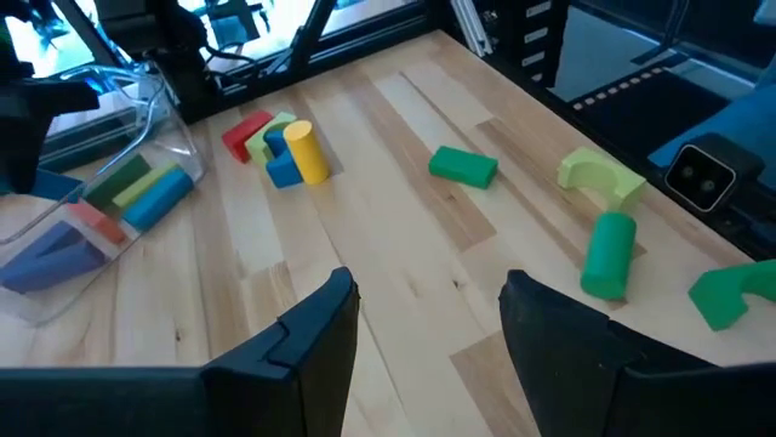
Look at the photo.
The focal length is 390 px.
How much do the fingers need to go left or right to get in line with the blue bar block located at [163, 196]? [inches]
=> Left: 10.0in
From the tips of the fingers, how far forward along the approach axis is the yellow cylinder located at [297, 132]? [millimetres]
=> 286mm
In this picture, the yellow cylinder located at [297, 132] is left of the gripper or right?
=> Left
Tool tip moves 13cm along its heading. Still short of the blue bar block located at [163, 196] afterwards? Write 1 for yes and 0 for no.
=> 1
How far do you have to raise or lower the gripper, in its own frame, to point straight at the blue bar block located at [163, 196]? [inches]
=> Down: 2.3in
